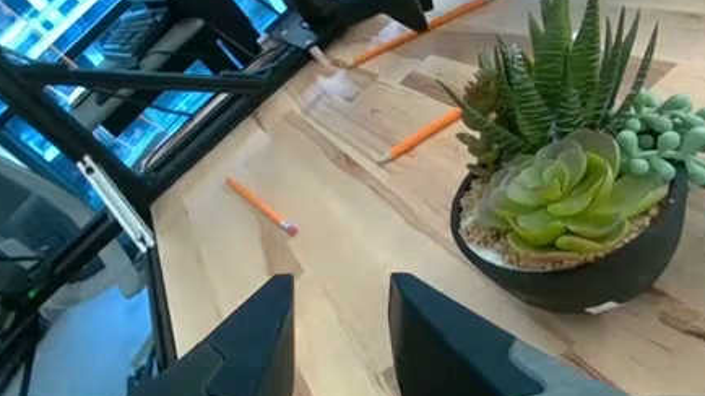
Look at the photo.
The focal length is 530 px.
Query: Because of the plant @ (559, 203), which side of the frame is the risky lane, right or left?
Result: right
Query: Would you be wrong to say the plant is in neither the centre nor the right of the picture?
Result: yes
